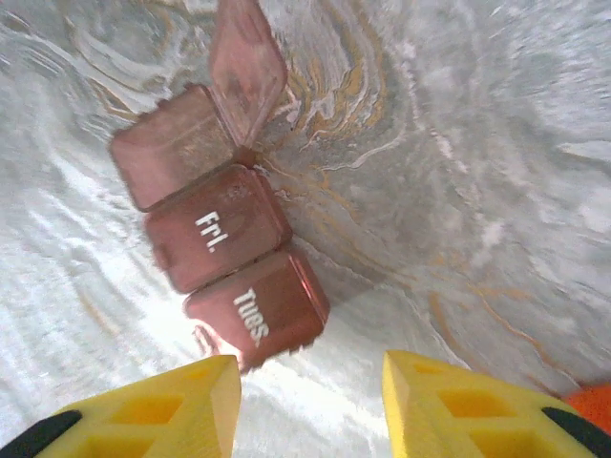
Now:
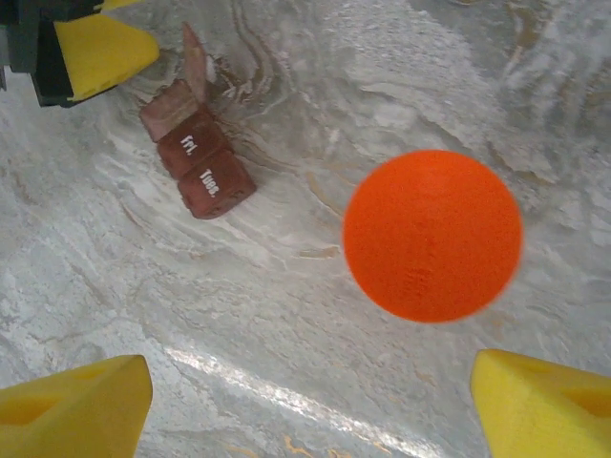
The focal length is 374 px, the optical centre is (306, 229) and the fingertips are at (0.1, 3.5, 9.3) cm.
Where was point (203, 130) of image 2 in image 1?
[242, 205]
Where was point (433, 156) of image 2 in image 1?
out of view
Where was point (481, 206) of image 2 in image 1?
out of view
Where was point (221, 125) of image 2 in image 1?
[267, 174]
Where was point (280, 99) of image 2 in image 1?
[390, 142]
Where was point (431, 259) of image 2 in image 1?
out of view
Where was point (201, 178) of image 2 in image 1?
[236, 305]
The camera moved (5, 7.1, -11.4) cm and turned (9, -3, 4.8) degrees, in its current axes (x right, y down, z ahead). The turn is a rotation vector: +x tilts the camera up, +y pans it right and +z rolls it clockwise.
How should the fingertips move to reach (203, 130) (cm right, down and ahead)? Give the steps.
Match in image 1: (242, 205)
Lens distortion: small
With the camera's turn undone = (242, 205) rotated by (-9, 3, -4.8) degrees = (263, 268)
Shift in y = 268 - 130 = 138 px
Pixels from centre = 268 - 229 = 39 px
Depth = (focal length × move down - pixels from centre × move ahead) / shift = (374 × 7.1 - 39 × (-11.4)) / 138 = (2655.4 - (-444.6)) / 138 = 3100 / 138 = 22.5 cm
Right of the camera = (x - centre x) × depth / focal length = (203 - 306) × 22.5 / 374 = -6.2 cm
Down from the camera = (y - centre y) × depth / focal length = (130 - 229) × 22.5 / 374 = -6.0 cm
From the fingertips = (right, down, depth) - fingertips = (-6.2, -6.0, 22.5) - (0.1, 3.5, 9.3) = (-6.3, -9.5, 13.2) cm
Would closing now pinch that exact spot? no
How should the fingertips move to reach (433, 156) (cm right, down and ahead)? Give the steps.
Match in image 1: out of view, so can't triangulate
Depth ≈ 10.8 cm
Right of the camera = (x - centre x) × depth / focal length = (433 - 306) × 10.8 / 374 = 3.7 cm
Down from the camera = (y - centre y) × depth / focal length = (156 - 229) × 10.8 / 374 = -2.1 cm
From the fingertips = (right, down, depth) - fingertips = (3.7, -2.1, 10.8) - (0.1, 3.5, 9.3) = (3.6, -5.6, 1.5) cm
Would closing now pinch that exact spot? no
